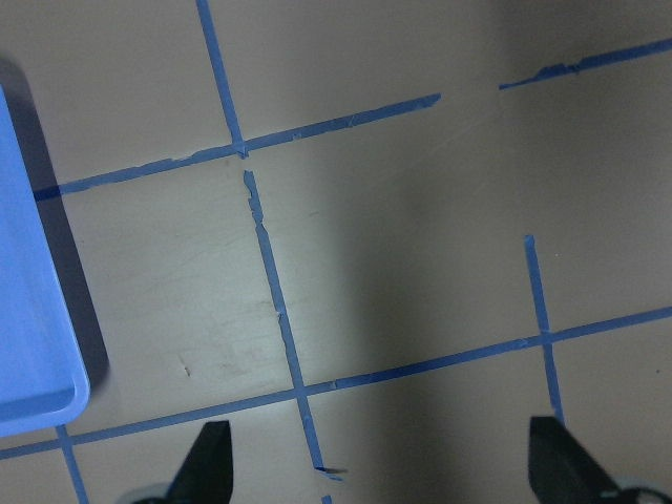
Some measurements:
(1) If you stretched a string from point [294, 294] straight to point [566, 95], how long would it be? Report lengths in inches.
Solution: 11.8 in
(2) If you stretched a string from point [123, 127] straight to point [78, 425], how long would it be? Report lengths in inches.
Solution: 11.1 in
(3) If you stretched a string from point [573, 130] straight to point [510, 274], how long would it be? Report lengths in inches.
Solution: 5.5 in
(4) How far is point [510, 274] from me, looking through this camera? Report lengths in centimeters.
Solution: 45.4 cm
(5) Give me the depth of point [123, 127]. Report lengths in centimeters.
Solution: 42.9 cm
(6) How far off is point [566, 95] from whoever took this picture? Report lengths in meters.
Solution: 0.429 m
